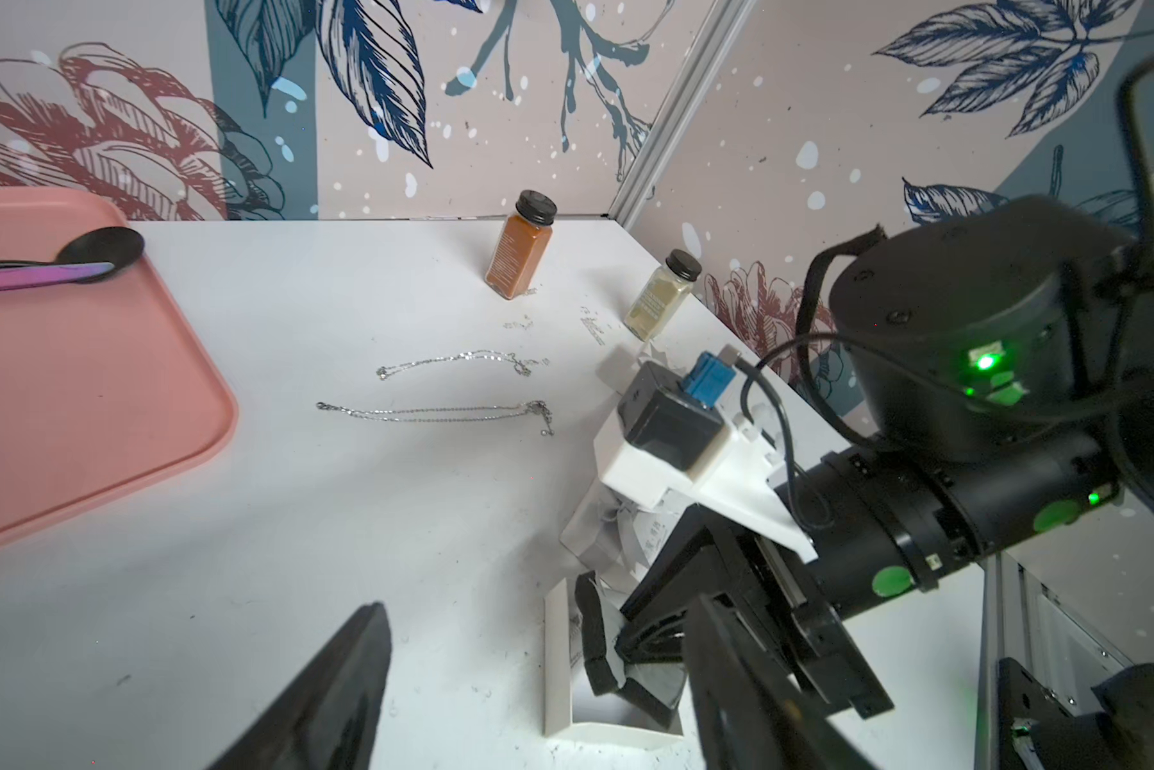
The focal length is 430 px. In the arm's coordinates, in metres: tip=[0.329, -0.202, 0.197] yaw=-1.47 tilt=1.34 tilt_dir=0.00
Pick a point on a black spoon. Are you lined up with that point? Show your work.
Black spoon: at (100, 252)
Where the gripper would land, going straight down: below the image
Error right in the image ≈ -0.273 m
Error up in the image ≈ 0.251 m
Image right, in the arm's axes = (cos(yaw), sin(yaw)) = (cos(-1.47), sin(-1.47)) = (0.101, -0.995)
Image up, in the arm's axes = (-sin(yaw), cos(yaw)) = (0.995, 0.101)
Move = error right * image right + error up * image up = -0.273 * (0.101, -0.995) + 0.251 * (0.995, 0.101) = (0.222, 0.297) m
Target = tip + move = (0.329, -0.202) + (0.222, 0.297) = (0.551, 0.095) m
Distance to move = sqrt(0.222^2 + 0.297^2) = 0.371 m
Lined up (within 0.02 m)? 0.371 >= 0.02, so no
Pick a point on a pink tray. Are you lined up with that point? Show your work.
Pink tray: at (79, 399)
Where the gripper would land, going straight down: below the image
Error right in the image ≈ -0.221 m
Error up in the image ≈ 0.147 m
Image right, in the arm's axes = (cos(yaw), sin(yaw)) = (cos(-1.47), sin(-1.47)) = (0.101, -0.995)
Image up, in the arm's axes = (-sin(yaw), cos(yaw)) = (0.995, 0.101)
Move = error right * image right + error up * image up = -0.221 * (0.101, -0.995) + 0.147 * (0.995, 0.101) = (0.124, 0.235) m
Target = tip + move = (0.329, -0.202) + (0.124, 0.235) = (0.453, 0.033) m
Distance to move = sqrt(0.124^2 + 0.235^2) = 0.266 m
Lined up (within 0.02 m)? 0.266 >= 0.02, so no
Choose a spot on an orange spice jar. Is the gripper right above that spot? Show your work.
Orange spice jar: at (527, 228)
Where the gripper would land, going straight down: below the image
Error right in the image ≈ 0.028 m
Error up in the image ≈ 0.393 m
Image right, in the arm's axes = (cos(yaw), sin(yaw)) = (cos(-1.47), sin(-1.47)) = (0.101, -0.995)
Image up, in the arm's axes = (-sin(yaw), cos(yaw)) = (0.995, 0.101)
Move = error right * image right + error up * image up = 0.028 * (0.101, -0.995) + 0.393 * (0.995, 0.101) = (0.394, 0.012) m
Target = tip + move = (0.329, -0.202) + (0.394, 0.012) = (0.723, -0.190) m
Distance to move = sqrt(0.394^2 + 0.012^2) = 0.394 m
Lined up (within 0.02 m)? 0.394 >= 0.02, so no
